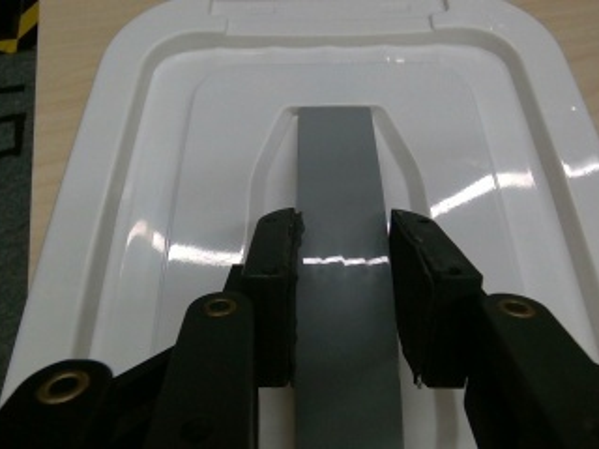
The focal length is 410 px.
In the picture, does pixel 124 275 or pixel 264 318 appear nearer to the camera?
pixel 264 318

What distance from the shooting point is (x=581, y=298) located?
155 mm

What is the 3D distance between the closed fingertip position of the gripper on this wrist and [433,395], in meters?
0.07

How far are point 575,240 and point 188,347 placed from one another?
16.4 centimetres

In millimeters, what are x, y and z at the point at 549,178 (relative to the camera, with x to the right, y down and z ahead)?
(111, -20, 176)

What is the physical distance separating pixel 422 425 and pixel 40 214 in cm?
18.2

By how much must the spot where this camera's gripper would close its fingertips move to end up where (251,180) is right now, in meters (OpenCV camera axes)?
(-0.034, -0.027, 0.070)

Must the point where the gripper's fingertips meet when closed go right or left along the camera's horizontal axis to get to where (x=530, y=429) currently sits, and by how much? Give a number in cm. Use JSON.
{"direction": "right", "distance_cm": 1.8}

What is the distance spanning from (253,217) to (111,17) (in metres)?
0.16

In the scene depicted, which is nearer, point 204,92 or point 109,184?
point 109,184

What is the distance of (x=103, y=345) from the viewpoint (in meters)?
0.16

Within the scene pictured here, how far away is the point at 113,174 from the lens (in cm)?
17.9

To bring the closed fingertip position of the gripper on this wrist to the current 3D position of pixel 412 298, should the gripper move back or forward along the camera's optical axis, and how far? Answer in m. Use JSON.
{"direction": "back", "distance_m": 0.026}

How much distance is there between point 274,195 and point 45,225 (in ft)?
0.34

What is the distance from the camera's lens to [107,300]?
6.47 inches

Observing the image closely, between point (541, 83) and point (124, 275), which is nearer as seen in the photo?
point (124, 275)

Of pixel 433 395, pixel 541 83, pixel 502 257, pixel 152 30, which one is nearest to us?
pixel 433 395

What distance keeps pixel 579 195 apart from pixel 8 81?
1288 millimetres

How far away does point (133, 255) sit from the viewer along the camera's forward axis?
0.560ft

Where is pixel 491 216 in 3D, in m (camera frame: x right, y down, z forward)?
(0.083, -0.004, 0.173)

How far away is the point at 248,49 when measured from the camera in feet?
0.71

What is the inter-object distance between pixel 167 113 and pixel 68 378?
0.543ft

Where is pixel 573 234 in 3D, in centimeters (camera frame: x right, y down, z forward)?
(11.2, 0.4, 16.2)

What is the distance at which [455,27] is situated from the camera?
206 mm

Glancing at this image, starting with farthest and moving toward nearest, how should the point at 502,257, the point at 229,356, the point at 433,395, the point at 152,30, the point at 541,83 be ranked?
1. the point at 152,30
2. the point at 541,83
3. the point at 502,257
4. the point at 433,395
5. the point at 229,356

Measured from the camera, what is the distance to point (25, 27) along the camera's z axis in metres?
1.12

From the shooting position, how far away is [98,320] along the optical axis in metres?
0.16
